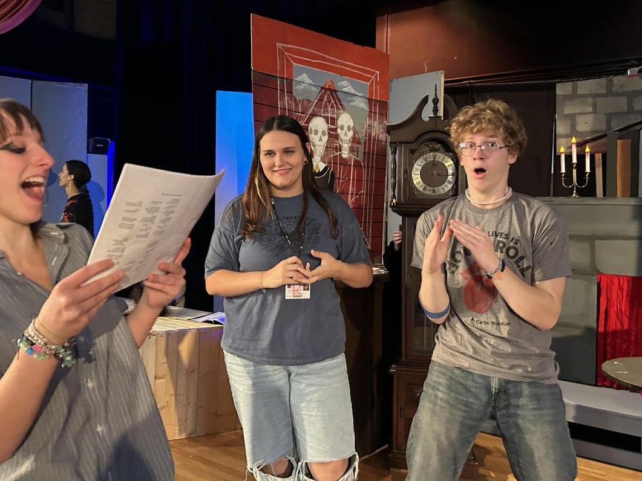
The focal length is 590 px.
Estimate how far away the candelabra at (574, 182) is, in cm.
399.2
